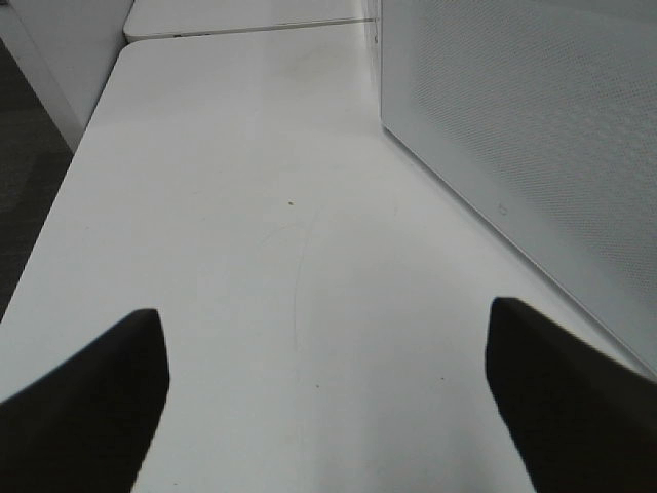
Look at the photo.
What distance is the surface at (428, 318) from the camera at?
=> Roughly 40.6 centimeters.
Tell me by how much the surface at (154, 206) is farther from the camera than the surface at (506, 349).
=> Roughly 40.8 centimeters.
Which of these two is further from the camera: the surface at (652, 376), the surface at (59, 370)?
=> The surface at (652, 376).
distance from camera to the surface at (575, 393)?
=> Roughly 8.4 centimeters.
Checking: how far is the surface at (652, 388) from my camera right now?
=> Roughly 8.0 centimeters.
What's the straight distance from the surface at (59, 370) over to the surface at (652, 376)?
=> Roughly 39.7 centimeters.
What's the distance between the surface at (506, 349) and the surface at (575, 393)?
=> Roughly 2.6 centimeters.
